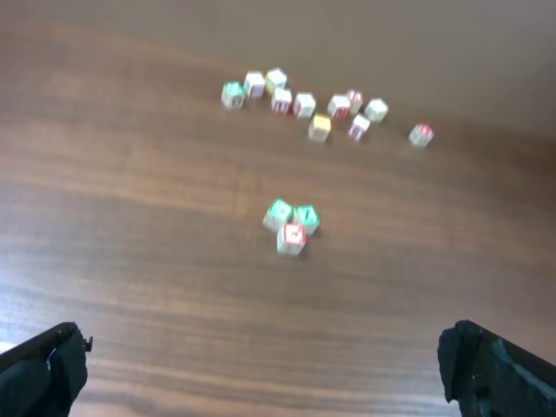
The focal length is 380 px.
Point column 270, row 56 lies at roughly 76 centimeters from the camera.
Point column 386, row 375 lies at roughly 46 centimeters from the camera.
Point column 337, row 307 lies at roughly 50 centimeters from the camera.
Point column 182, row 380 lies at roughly 39 centimeters from the camera.
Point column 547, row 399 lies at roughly 6 centimeters from the camera.
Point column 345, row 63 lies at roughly 78 centimeters from the camera.
